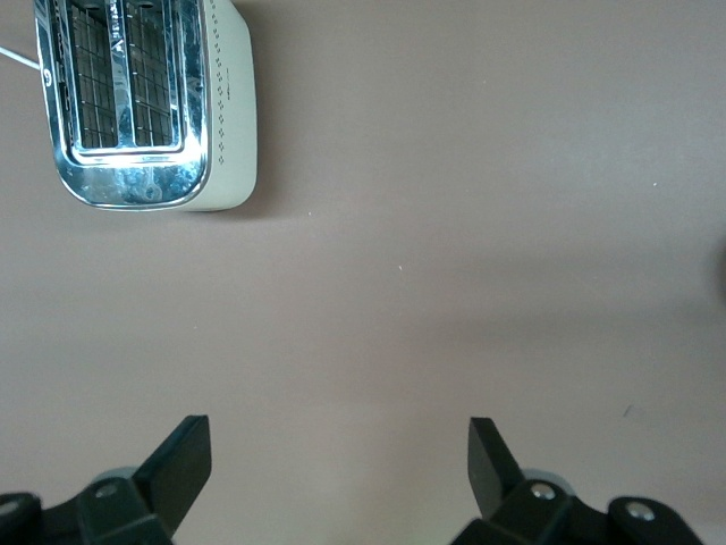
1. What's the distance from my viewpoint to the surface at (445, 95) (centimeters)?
55.6 cm.
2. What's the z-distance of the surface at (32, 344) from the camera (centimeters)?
62.6 cm.
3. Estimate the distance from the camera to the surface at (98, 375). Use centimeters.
62.8 cm.
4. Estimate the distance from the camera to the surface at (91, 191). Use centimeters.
41.4 cm.
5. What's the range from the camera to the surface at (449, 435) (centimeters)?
61.9 cm.
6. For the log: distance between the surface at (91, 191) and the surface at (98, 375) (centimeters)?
33.4 cm.
